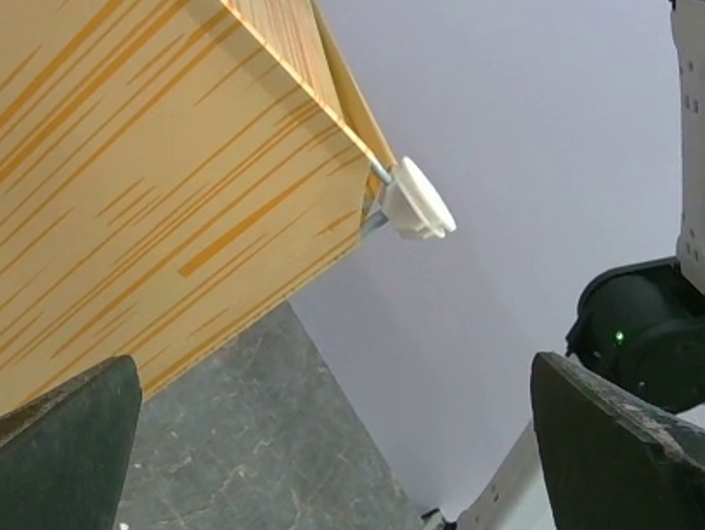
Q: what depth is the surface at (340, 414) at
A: 843 mm
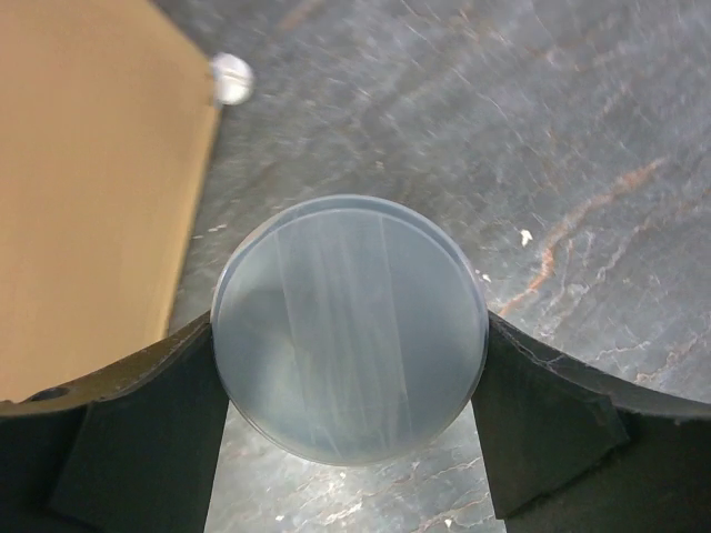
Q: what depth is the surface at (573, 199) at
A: 293 mm
